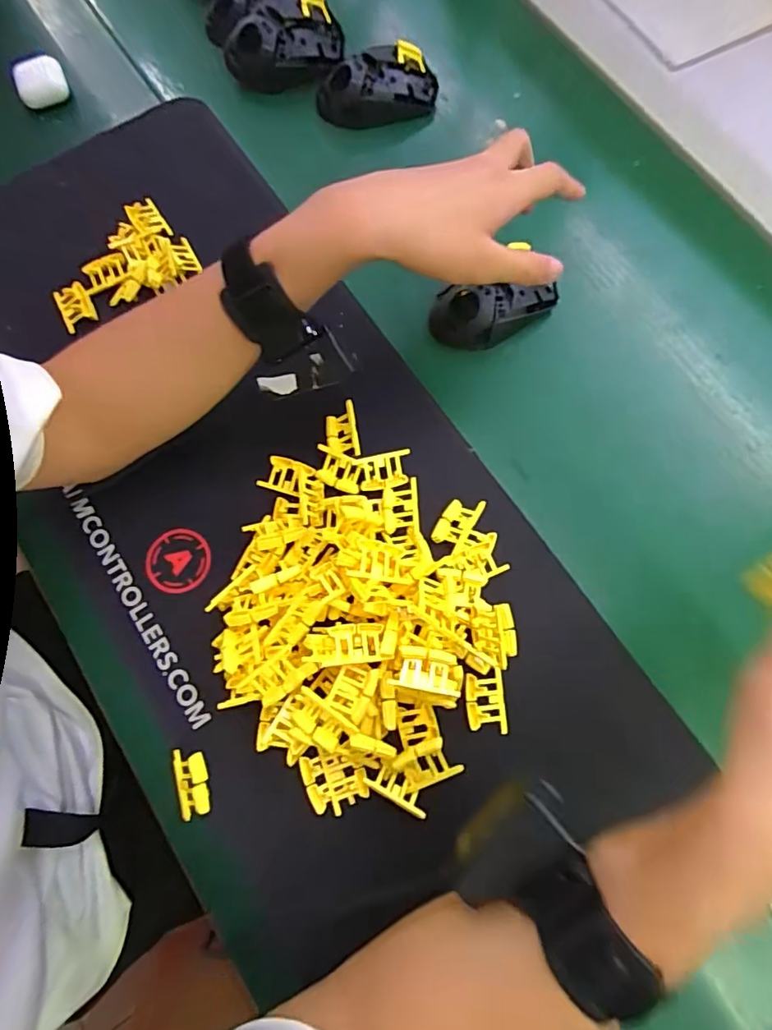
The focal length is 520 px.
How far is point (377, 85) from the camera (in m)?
0.485
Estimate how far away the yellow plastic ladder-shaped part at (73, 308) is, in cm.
43.3
